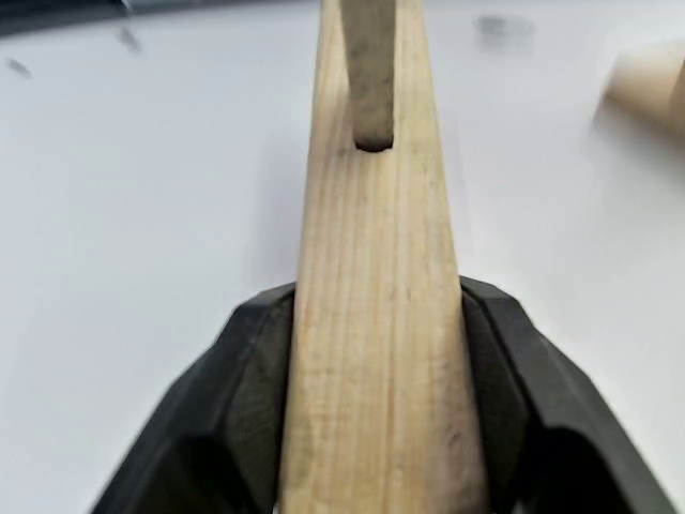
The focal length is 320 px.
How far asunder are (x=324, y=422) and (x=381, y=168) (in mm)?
70

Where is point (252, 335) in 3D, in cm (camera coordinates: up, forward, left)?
(-1.3, 6.5, 2.1)

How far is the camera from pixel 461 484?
0.06 meters

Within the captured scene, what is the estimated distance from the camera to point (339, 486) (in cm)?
6.4

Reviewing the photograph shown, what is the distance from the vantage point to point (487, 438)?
6.5 cm

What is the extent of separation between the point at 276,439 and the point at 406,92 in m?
0.11

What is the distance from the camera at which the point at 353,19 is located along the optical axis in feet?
0.23

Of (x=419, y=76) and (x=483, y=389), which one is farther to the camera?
(x=419, y=76)

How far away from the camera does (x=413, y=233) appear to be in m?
0.09

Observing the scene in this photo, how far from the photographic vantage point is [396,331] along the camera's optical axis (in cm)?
7.7

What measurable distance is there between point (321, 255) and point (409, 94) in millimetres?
66

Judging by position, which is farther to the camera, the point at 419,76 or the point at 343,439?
the point at 419,76

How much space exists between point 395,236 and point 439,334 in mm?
28

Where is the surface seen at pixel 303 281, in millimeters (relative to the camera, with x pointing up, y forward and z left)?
(-2, 84, 13)

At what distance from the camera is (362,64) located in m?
0.08

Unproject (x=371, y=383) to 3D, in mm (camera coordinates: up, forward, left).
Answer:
(-24, 72, -4)

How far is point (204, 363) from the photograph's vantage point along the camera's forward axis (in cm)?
6.0

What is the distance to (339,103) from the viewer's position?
0.11 m

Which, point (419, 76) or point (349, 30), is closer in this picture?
point (349, 30)

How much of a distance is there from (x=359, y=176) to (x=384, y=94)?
0.86 inches

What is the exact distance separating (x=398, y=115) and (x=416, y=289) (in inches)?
2.35
